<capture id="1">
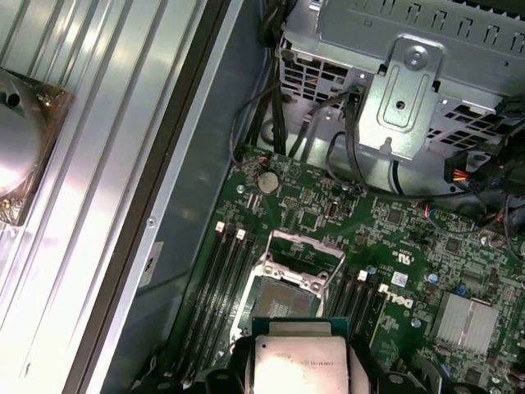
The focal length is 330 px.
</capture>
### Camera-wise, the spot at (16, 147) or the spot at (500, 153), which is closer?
spot at (500, 153)

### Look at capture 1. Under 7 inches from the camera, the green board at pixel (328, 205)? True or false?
false

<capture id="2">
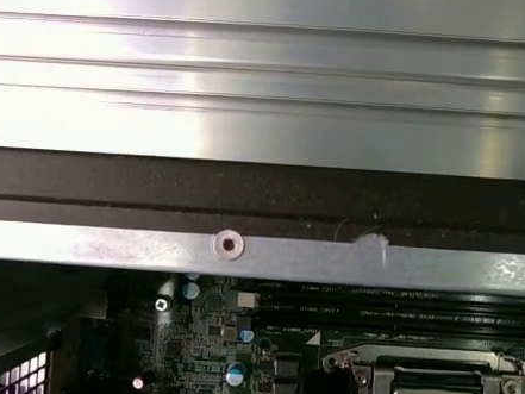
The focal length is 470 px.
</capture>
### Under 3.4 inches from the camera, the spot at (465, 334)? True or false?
false

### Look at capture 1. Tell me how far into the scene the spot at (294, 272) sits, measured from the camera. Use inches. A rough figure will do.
12

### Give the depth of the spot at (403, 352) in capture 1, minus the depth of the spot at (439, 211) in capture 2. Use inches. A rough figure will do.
9

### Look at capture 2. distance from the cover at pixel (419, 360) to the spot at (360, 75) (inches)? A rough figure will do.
6

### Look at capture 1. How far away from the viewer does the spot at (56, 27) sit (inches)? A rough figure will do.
14

